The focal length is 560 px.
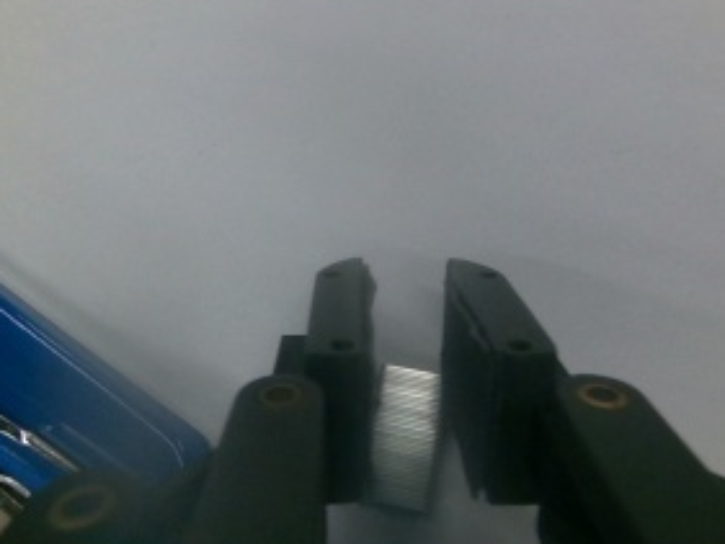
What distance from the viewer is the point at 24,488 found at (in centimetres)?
7.6

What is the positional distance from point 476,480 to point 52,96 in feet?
0.43

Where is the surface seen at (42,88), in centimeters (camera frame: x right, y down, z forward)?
(-8.0, -4.6, 13.8)

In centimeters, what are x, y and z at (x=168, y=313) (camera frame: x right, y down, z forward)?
(-4.1, 0.9, 11.7)

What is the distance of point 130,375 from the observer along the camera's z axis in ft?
0.37

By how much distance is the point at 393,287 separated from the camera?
0.12 metres

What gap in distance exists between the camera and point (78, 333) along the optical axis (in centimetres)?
11.7

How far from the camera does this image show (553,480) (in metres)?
0.07

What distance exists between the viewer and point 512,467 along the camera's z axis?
2.88 inches

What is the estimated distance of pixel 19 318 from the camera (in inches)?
4.25

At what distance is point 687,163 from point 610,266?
0.102ft

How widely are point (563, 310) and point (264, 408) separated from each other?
71 mm

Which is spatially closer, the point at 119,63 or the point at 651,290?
the point at 651,290

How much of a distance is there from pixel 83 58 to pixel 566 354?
0.14m

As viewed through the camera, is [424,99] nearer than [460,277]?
No

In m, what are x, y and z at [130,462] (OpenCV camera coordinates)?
(-0.040, 0.033, 0.095)

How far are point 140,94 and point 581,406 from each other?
122 mm

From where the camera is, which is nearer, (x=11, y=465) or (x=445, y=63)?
(x=11, y=465)

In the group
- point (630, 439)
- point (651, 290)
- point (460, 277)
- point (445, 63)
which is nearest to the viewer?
point (630, 439)

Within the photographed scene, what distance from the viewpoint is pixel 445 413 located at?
0.09 m

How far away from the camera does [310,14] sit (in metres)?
0.14

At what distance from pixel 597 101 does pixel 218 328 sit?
0.326ft

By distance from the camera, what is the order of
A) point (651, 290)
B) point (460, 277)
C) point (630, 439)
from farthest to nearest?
point (651, 290) > point (460, 277) > point (630, 439)
